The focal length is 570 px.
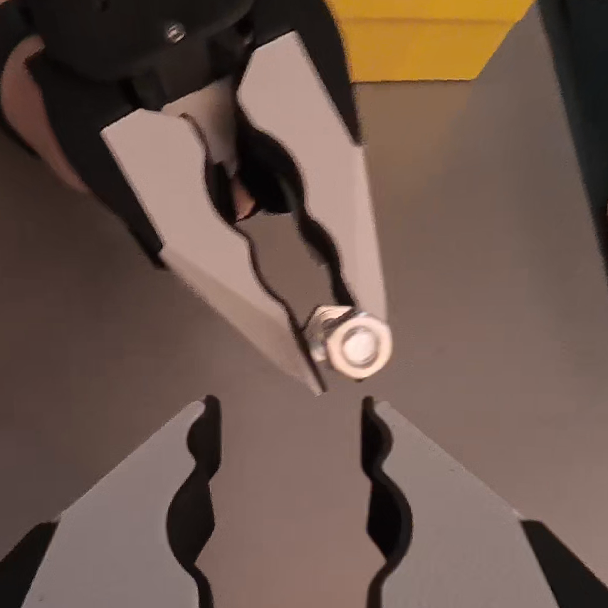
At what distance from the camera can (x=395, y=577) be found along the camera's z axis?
75 mm

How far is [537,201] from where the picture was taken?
0.431 metres

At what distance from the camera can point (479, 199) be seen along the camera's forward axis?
423mm

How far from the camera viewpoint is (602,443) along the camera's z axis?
1.172 feet

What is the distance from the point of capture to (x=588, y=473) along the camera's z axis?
13.62 inches

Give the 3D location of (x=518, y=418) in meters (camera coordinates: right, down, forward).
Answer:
(0.135, 0.075, 0.354)

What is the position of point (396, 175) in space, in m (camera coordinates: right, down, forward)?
(0.062, -0.077, 0.418)

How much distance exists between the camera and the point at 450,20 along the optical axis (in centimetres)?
40.6

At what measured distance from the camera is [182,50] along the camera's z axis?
0.200 m

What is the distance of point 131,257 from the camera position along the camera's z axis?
13.98 inches

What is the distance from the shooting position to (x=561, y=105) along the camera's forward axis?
1.556ft
